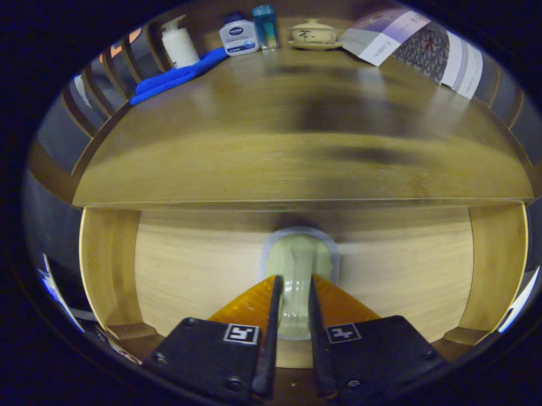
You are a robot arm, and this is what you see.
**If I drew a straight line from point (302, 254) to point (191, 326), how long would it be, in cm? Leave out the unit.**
10.9

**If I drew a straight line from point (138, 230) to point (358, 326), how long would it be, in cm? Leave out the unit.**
30.1

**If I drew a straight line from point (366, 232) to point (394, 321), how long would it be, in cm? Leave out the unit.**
13.1

